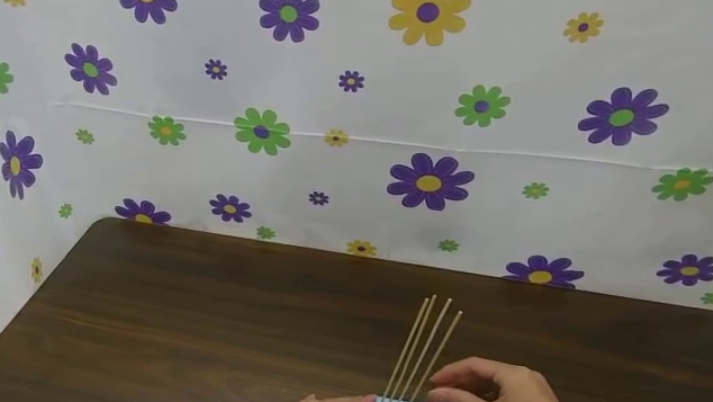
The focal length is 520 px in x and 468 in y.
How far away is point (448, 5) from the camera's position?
0.523 metres

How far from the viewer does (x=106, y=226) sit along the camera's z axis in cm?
79.4

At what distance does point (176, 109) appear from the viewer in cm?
63.8

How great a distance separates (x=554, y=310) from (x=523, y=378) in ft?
1.012

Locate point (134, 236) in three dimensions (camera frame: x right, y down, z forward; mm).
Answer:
(-350, 60, 782)

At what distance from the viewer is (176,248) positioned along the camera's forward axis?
0.769 metres

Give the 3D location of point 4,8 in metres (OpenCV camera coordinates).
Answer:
(-0.405, -0.249, 0.573)

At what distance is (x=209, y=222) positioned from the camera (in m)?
0.778

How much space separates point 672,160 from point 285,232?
46.2 centimetres

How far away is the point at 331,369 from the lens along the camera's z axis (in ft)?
2.026

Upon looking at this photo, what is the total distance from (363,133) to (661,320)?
48.8 cm

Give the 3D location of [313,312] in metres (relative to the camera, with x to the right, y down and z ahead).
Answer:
(-0.058, 0.166, 0.692)

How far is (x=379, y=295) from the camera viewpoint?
2.418 ft

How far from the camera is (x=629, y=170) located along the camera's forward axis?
2.059 feet

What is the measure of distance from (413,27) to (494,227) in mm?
304

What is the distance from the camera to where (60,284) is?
67.0 cm
